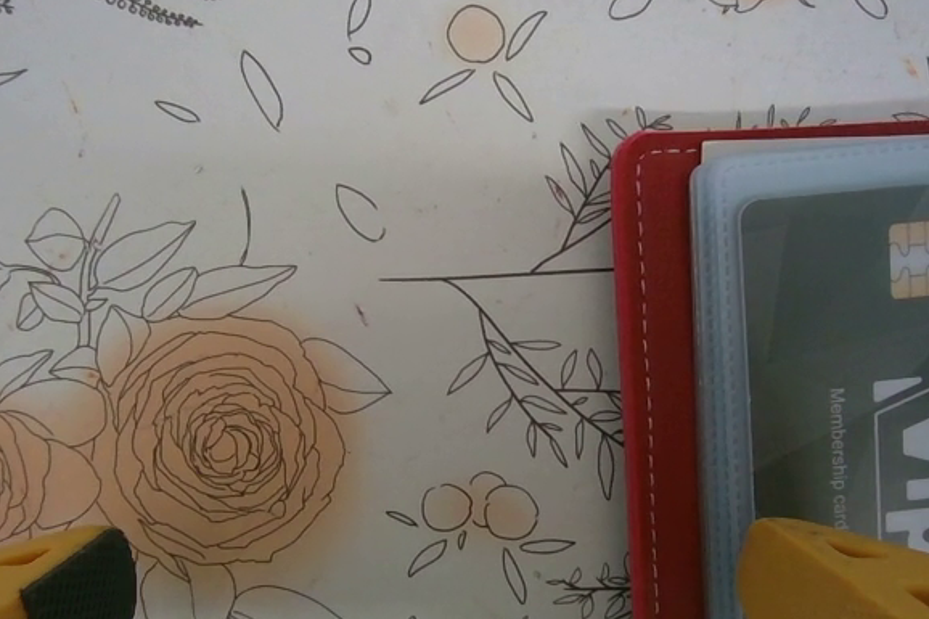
**Question:** What is the dark red card holder near 654,163's position relative to the fingertips, in the tool frame?
**Answer:** 3.3 cm to the right, 5.2 cm up, 2.6 cm forward

